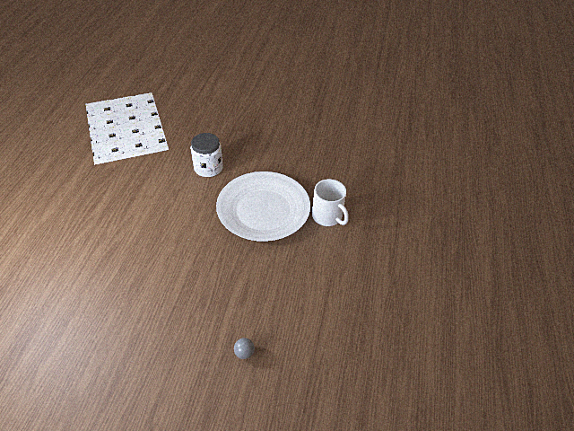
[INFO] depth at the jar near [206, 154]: 1.30 meters.
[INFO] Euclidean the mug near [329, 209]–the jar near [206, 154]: 0.36 meters.
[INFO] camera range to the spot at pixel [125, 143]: 1.45 meters.
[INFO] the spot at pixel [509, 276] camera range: 1.17 meters.
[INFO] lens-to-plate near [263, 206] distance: 1.29 meters.
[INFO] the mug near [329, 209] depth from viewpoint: 1.21 meters.
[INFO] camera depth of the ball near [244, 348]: 0.99 meters.
